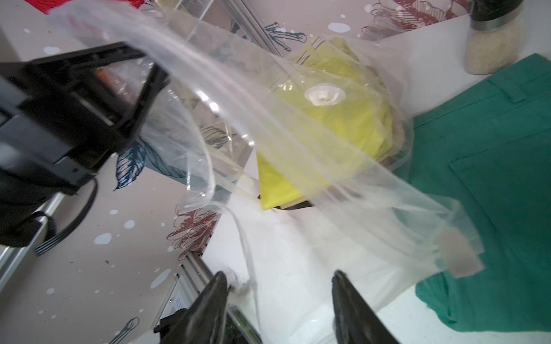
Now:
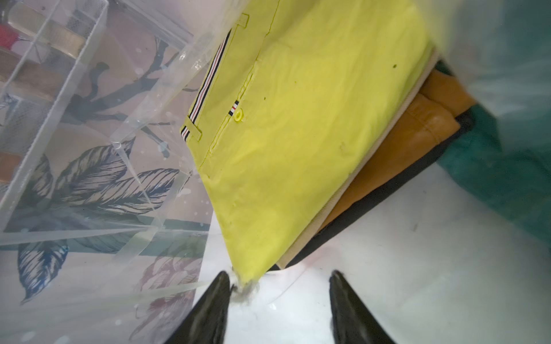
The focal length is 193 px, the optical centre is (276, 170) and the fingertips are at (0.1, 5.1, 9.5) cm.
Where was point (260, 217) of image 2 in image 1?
[282, 183]
